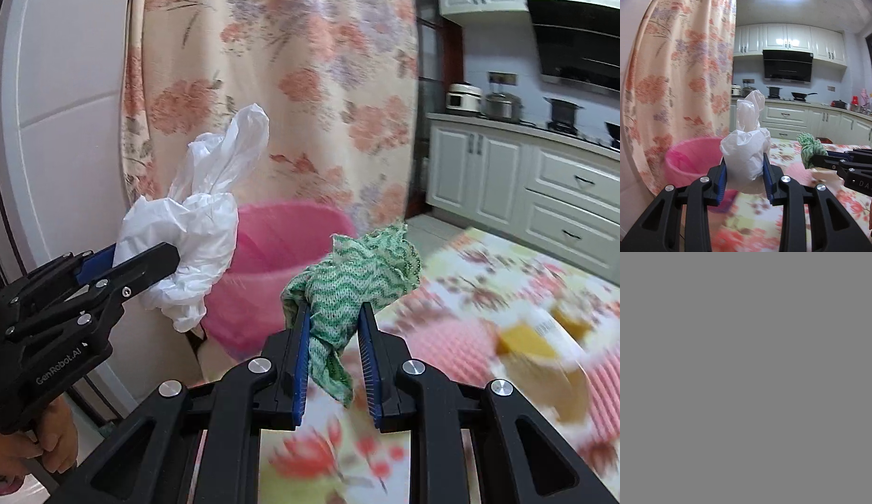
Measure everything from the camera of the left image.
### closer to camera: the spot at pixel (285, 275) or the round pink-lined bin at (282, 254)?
The spot at pixel (285, 275)

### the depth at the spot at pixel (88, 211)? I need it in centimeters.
About 36.5 cm

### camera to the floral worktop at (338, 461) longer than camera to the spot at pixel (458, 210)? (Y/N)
N

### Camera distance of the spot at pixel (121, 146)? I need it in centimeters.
About 35.2 cm

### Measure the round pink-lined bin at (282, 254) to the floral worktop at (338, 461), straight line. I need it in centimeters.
About 37.4 cm

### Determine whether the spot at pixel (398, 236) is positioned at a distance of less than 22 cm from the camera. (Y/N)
Y

